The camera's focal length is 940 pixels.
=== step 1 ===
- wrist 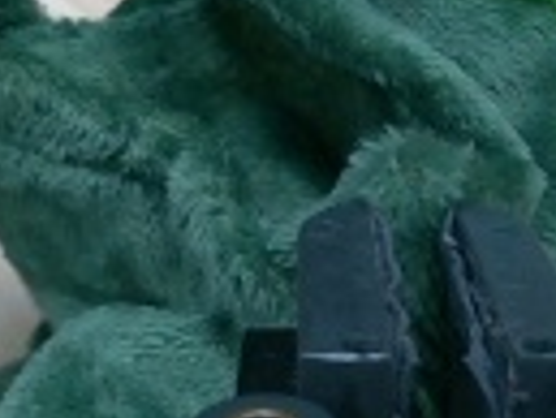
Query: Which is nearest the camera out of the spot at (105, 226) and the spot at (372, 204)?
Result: spot at (372, 204)
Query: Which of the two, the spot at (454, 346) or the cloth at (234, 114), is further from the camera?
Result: cloth at (234, 114)
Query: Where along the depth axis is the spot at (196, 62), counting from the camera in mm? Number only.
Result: 151
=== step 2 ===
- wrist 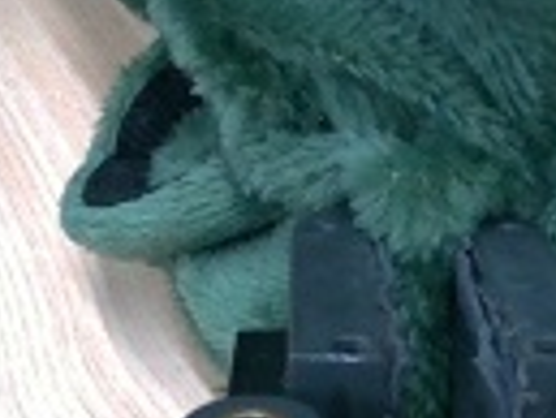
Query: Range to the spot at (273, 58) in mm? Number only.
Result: 98
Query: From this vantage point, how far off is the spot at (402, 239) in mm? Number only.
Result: 93
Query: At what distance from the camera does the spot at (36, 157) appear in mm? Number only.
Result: 180
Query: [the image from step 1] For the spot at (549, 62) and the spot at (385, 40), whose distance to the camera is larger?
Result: spot at (549, 62)
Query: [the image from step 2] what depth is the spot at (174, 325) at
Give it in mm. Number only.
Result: 153
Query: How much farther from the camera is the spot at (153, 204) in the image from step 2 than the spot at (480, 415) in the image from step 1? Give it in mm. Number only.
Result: 42
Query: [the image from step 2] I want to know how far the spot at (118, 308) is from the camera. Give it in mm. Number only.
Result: 157
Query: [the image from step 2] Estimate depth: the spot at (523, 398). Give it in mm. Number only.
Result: 71
